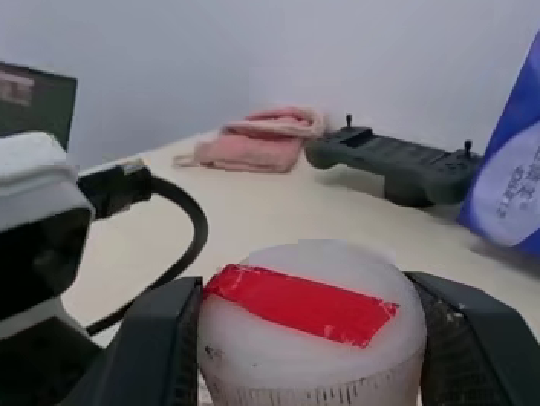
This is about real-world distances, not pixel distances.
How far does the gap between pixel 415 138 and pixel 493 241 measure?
285mm

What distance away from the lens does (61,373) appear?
172mm

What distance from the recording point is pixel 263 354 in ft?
0.283

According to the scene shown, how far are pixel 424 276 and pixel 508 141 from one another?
21.06 inches

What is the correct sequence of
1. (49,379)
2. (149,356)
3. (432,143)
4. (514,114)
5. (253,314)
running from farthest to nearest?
1. (432,143)
2. (514,114)
3. (49,379)
4. (253,314)
5. (149,356)

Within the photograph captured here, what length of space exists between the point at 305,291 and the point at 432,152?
660 mm

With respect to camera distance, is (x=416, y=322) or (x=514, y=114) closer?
(x=416, y=322)

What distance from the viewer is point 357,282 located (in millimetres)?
96

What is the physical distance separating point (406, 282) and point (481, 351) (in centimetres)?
2.5

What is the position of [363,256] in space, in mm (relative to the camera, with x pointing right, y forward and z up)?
(16, 103, -9)

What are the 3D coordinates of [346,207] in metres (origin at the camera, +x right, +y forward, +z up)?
(0.090, 0.727, -0.006)

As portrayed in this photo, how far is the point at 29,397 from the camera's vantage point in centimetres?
16.3

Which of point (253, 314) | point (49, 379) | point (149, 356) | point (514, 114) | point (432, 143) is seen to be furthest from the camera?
point (432, 143)

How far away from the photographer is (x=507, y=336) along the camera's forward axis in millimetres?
75

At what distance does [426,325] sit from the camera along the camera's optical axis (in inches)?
3.69

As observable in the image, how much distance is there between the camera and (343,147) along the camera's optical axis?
2.496ft

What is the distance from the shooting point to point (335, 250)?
105 millimetres

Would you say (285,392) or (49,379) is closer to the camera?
(285,392)

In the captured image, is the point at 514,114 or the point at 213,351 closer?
the point at 213,351

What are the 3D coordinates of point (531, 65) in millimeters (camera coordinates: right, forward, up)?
(248, 591, 130)

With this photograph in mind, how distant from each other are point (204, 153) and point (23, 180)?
715 mm

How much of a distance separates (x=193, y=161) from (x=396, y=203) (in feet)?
0.991

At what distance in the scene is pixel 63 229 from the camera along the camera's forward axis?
159 mm
